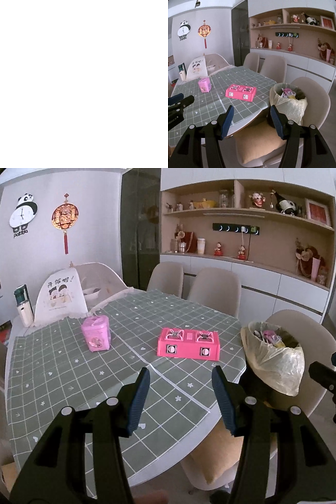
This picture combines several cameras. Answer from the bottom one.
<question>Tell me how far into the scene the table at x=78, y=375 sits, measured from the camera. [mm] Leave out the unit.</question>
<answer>381</answer>
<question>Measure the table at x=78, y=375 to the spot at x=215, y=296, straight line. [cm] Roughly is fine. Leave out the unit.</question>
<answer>105</answer>
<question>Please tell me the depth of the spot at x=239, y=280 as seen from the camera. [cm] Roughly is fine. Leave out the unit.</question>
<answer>102</answer>
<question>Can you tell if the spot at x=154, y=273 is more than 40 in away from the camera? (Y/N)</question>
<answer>Y</answer>
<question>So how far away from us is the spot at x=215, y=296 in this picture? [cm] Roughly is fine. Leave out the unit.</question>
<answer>113</answer>
